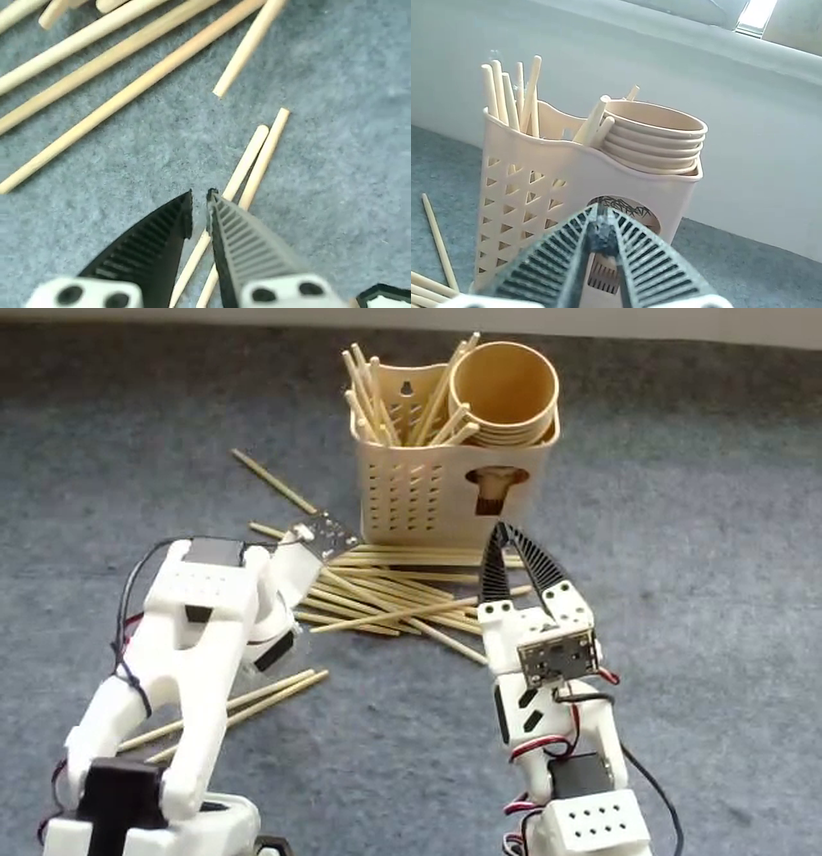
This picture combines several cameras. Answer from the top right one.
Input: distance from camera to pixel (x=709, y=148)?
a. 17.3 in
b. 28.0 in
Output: a
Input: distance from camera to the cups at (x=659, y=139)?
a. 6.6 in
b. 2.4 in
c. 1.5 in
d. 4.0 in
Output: a
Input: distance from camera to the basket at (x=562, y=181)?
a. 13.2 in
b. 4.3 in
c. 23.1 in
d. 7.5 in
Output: d
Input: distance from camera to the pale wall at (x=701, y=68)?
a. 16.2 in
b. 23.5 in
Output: a
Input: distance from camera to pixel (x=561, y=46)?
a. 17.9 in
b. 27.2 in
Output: a
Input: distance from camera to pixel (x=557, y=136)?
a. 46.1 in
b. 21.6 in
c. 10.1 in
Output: c
